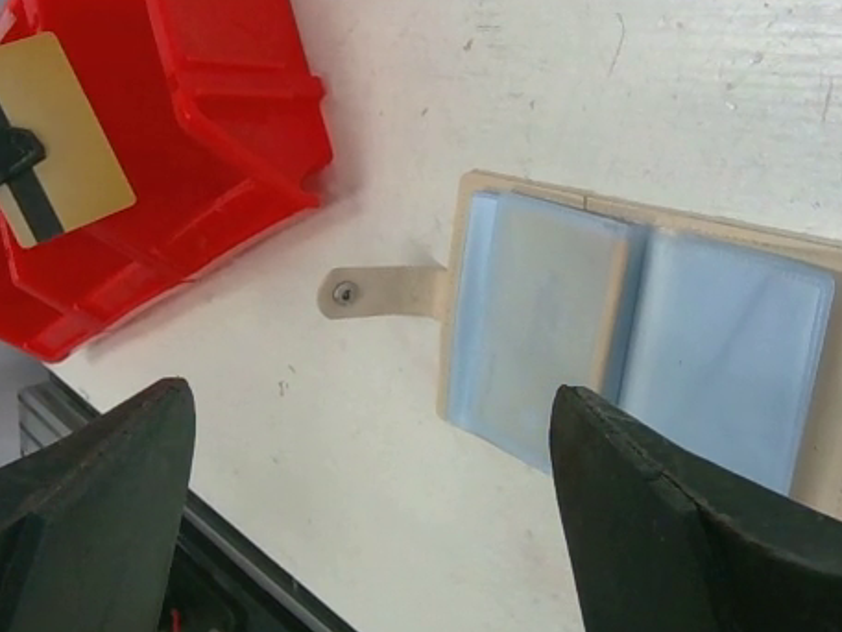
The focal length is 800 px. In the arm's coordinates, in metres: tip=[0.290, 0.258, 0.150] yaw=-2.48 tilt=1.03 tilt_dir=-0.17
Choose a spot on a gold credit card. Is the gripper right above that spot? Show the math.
Gold credit card: pixel (13, 87)
Where the gripper would land: (711, 305)
Offset right in the image ≈ -0.268 m
Offset up in the image ≈ 0.071 m
Image right, in the arm's axes = (cos(yaw), sin(yaw)) = (cos(-2.48), sin(-2.48)) = (-0.789, -0.614)
Image up, in the arm's axes = (-sin(yaw), cos(yaw)) = (0.614, -0.789)
Move = offset right × image right + offset up × image up = -0.268 × (-0.789, -0.614) + 0.071 × (0.614, -0.789) = (0.255, 0.109) m
Target = tip + move = (0.290, 0.258) + (0.255, 0.109) = (0.545, 0.367) m
Distance to move = √(0.255² + 0.109²) = 0.277 m
Lined up (within 0.02 m)? 0.277 ≥ 0.02, so no
